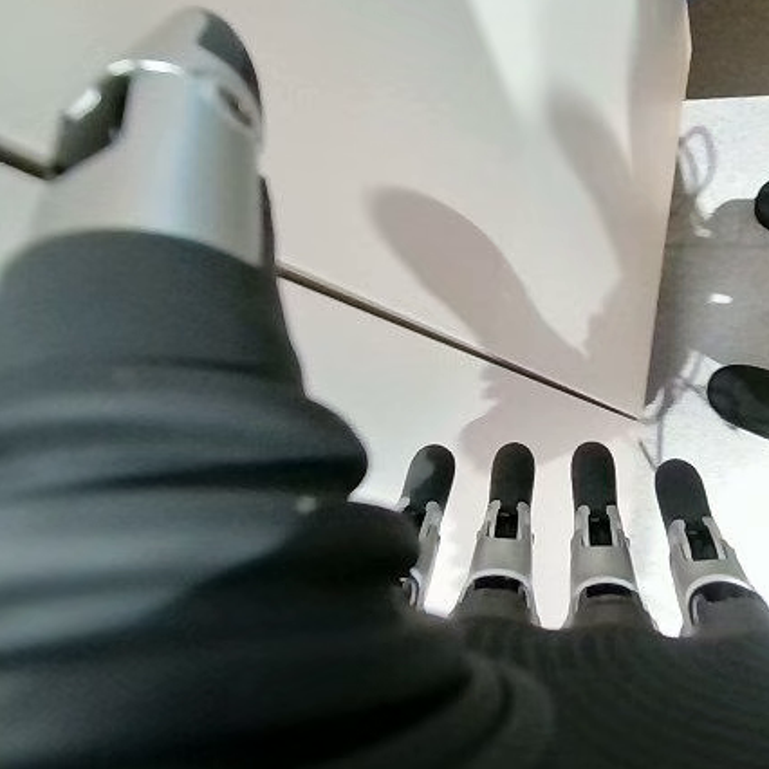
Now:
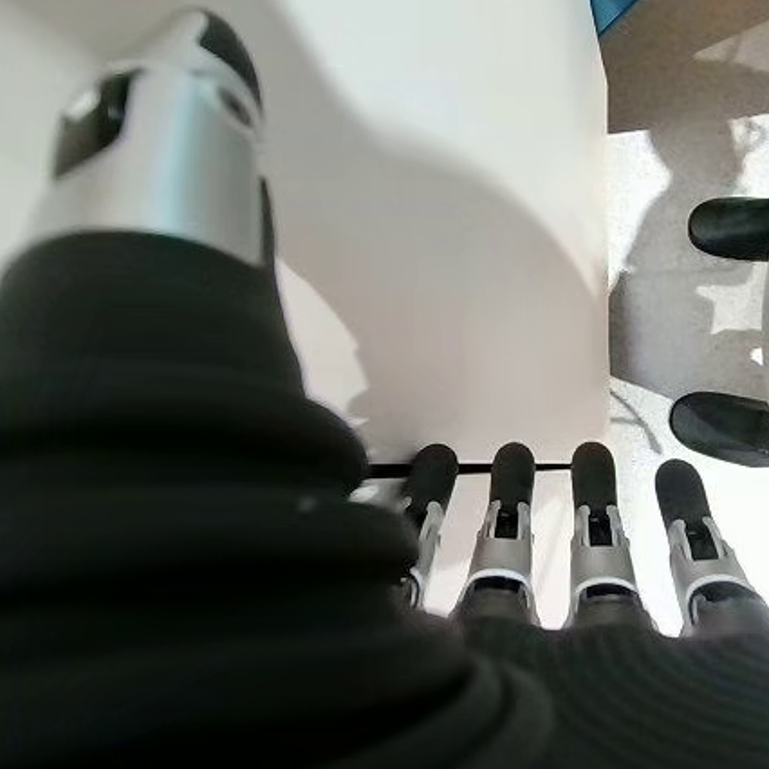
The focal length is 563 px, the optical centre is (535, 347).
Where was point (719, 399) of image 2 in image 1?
[759, 375]
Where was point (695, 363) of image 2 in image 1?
[741, 337]
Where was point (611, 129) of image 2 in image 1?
[689, 95]
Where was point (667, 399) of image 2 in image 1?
[708, 370]
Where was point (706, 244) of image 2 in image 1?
out of view
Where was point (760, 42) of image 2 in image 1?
out of view
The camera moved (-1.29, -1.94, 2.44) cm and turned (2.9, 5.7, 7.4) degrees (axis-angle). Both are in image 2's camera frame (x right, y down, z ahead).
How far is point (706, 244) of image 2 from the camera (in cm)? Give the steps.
Same point in image 1: out of view, so can't triangulate
Estimated depth ≈ 59.2 cm
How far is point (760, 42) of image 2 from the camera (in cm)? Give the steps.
Same point in image 1: out of view, so can't triangulate
Estimated depth ≈ 64.2 cm
